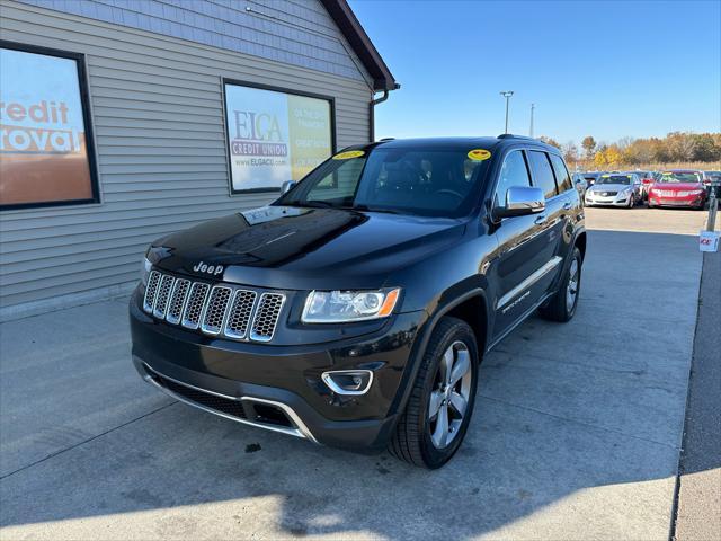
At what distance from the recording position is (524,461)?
2898 mm

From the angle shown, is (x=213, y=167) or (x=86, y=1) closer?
(x=86, y=1)

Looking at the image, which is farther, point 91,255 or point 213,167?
point 213,167

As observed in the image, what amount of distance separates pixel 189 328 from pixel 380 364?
38.0 inches

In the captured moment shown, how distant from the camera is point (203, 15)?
7246 mm

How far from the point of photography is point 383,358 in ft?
7.54

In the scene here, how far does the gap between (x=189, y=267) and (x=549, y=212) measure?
307 cm

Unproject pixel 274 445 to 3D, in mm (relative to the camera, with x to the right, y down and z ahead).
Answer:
(-502, 1021, 3059)

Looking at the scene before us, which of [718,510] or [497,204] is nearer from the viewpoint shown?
[718,510]

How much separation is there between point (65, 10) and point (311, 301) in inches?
212

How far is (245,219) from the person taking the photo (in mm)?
3389

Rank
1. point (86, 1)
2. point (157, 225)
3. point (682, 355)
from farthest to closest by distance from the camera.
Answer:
point (157, 225), point (86, 1), point (682, 355)

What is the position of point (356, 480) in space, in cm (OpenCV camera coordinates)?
(-2, 110, 274)

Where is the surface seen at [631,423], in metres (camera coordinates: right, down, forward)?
(1.72, 0.97, 3.33)

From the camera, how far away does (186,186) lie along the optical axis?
23.9 ft

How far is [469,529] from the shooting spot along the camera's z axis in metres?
2.38

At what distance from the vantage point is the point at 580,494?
263 cm

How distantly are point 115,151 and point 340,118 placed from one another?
15.3ft

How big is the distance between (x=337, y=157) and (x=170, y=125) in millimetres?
3631

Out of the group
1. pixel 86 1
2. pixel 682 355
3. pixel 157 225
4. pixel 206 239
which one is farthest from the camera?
pixel 157 225

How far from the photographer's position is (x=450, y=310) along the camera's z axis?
2.68m

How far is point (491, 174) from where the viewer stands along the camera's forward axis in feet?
11.2

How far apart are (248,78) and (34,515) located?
271 inches
